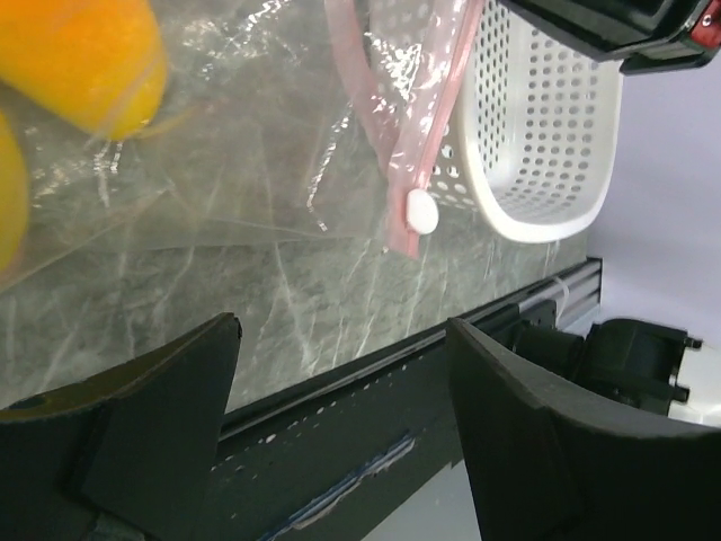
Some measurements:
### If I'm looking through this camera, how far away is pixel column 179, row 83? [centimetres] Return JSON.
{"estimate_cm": 19.4}

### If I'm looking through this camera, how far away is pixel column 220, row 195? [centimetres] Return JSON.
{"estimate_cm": 21.4}

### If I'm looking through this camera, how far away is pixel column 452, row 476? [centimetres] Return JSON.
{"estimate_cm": 40.7}

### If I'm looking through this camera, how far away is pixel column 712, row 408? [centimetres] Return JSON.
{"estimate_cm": 31.4}

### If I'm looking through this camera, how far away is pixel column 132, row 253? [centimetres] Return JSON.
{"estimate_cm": 18.8}

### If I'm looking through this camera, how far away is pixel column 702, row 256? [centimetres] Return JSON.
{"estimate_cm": 56.8}

